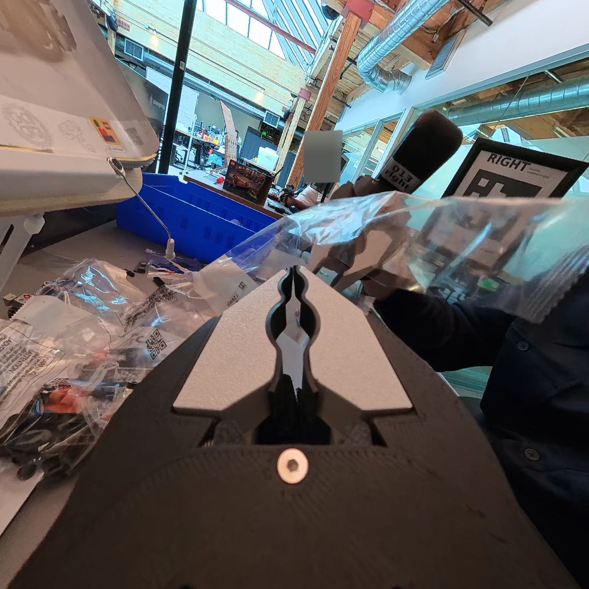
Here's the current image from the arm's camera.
Need depth of the spot at [67, 262] from the camera.
=> about 336 mm
The spot at [469, 204] or the spot at [262, 488], farther from camera?
=> the spot at [469, 204]
Is the spot at [537, 9] less than 1000 mm away from where the picture was taken? Reply YES or NO.
=> NO
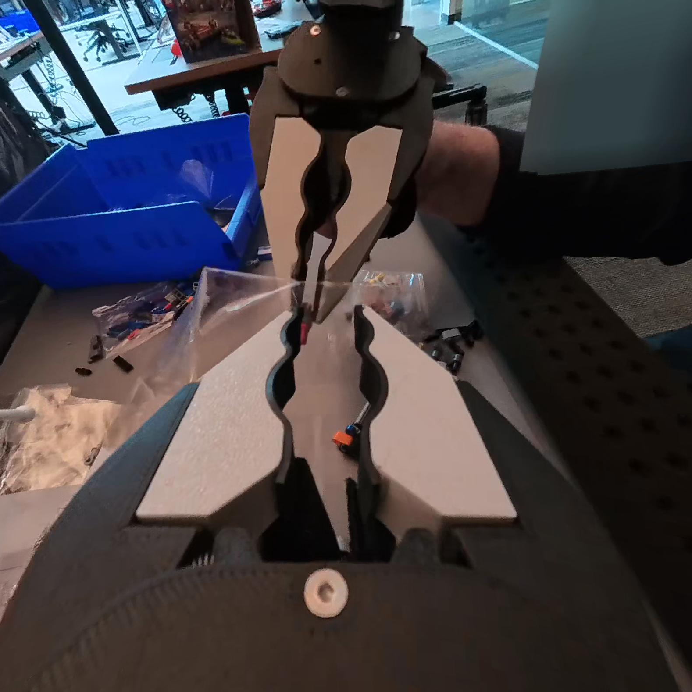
Need depth of the spot at [266, 456] from the camera.
=> about 73 mm
The spot at [56, 441] or the spot at [226, 284], farther from camera?
=> the spot at [56, 441]
Is the spot at [563, 187] less than 100 mm away from where the picture was taken? Reply YES or NO.
=> NO
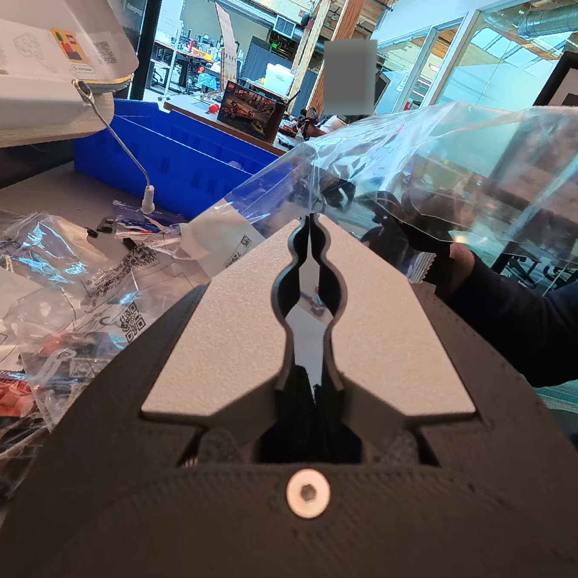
Need depth of the spot at [551, 577] from the camera.
=> about 44 mm
The spot at [236, 384] or the spot at [458, 186], farther from camera?
=> the spot at [458, 186]
Is the spot at [73, 144] less than 290 mm away from where the picture was taken? Reply YES or NO.
=> NO
